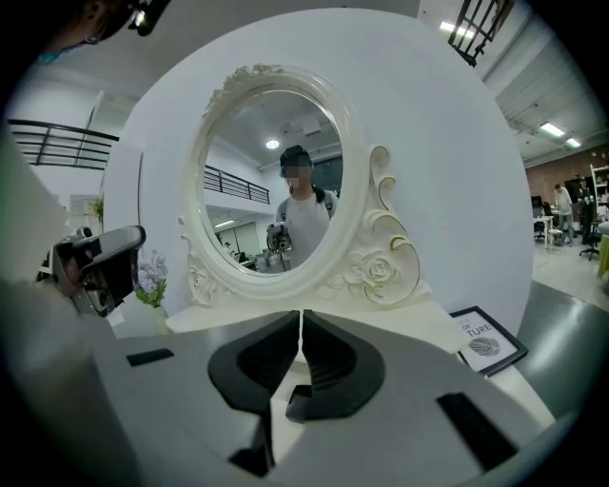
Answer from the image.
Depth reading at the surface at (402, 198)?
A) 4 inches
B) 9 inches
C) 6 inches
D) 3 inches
B) 9 inches

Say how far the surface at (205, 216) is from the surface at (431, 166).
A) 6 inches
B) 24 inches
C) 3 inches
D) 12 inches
B) 24 inches

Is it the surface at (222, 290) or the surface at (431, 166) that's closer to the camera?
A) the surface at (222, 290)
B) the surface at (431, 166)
B) the surface at (431, 166)

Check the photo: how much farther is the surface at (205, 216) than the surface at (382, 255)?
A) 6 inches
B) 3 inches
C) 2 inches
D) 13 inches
A) 6 inches

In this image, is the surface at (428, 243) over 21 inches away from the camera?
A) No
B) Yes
A) No

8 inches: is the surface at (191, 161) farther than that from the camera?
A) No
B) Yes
B) Yes

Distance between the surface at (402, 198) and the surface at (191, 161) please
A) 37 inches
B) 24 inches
B) 24 inches

